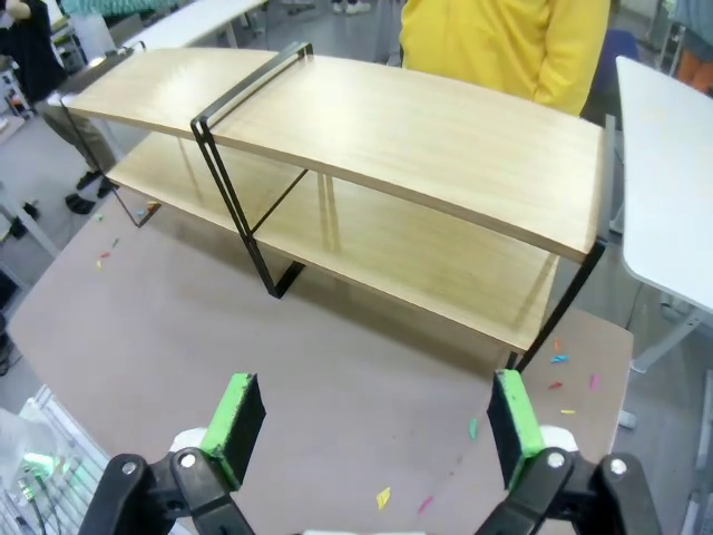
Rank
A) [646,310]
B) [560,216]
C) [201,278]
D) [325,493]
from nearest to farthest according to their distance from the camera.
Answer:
[560,216] < [325,493] < [201,278] < [646,310]

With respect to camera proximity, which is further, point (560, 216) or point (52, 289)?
point (52, 289)

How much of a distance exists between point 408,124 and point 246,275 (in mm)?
496

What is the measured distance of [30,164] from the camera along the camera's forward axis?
2559mm

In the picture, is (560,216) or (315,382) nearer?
(560,216)

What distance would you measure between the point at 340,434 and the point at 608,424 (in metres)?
0.46

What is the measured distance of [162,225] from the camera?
1.01 metres

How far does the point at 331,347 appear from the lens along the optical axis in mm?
714

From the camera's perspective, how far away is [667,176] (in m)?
0.77

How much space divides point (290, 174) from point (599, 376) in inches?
28.08

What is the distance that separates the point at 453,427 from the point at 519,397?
542 millimetres

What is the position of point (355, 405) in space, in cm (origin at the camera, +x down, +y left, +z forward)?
(20.5, -0.9, 64.6)

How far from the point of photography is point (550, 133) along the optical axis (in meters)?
0.46

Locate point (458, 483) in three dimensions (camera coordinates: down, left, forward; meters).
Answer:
(0.308, -0.164, 0.551)

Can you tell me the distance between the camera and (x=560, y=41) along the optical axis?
552 mm

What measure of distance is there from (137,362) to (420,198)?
2.107 feet

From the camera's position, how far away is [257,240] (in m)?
0.72

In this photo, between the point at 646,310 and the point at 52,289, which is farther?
the point at 646,310

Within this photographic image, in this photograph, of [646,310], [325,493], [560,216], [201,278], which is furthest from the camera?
[646,310]

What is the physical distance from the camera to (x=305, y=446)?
613 millimetres

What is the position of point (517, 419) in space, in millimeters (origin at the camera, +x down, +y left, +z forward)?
(40, -47, 104)

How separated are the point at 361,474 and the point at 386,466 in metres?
0.04

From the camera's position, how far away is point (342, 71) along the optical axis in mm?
600
